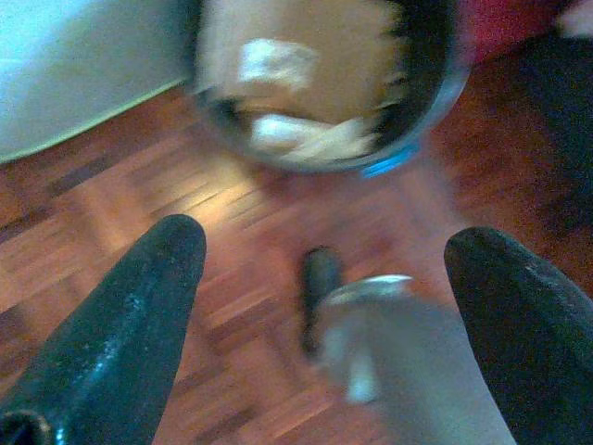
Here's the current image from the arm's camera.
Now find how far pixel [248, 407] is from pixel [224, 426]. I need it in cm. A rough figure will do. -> Best guess: 5 cm.
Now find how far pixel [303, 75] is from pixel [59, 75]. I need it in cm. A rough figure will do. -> Best guess: 28 cm.
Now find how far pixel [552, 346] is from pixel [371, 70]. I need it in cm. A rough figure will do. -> Best guess: 42 cm.
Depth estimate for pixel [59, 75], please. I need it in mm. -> 424 mm or so.
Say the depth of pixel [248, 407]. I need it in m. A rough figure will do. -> 0.62 m, roughly.
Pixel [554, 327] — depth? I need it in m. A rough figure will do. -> The depth is 0.06 m.
